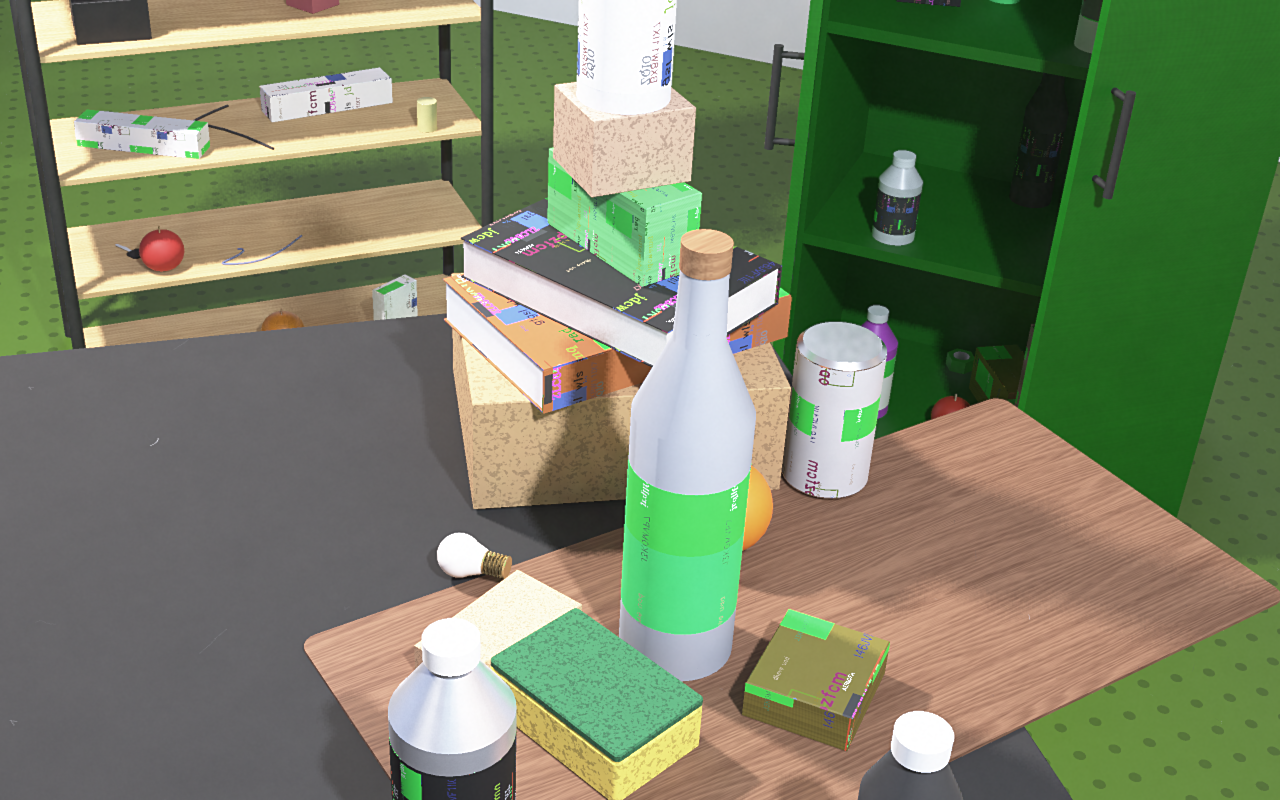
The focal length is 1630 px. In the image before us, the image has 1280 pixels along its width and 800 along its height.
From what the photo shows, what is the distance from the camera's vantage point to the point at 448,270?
273.6 centimetres

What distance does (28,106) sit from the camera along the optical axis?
232.5 cm

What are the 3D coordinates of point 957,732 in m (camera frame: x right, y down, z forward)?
(0.201, 0.210, 1.031)

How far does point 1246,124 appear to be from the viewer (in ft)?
6.221

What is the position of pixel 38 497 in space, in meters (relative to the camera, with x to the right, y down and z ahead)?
(-0.440, 0.071, 1.193)

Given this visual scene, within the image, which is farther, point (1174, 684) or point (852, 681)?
point (1174, 684)

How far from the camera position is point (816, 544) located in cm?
118.6

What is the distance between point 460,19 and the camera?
2.292 metres

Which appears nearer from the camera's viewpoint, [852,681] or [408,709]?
[408,709]

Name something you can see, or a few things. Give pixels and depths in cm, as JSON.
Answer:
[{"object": "box", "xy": [622, 144], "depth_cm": 112.6}, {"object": "bottle", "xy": [688, 478], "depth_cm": 96.9}]

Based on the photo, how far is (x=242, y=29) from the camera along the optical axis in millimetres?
2211

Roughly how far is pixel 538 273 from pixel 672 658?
0.988ft

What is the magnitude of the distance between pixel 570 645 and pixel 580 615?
0.029 meters

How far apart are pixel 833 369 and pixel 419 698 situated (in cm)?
44.6

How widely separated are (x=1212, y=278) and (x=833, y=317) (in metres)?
0.703

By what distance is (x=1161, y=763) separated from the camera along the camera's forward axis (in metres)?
1.873

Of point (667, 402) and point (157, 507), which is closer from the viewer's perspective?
point (667, 402)

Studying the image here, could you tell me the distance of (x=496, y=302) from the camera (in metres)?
1.201
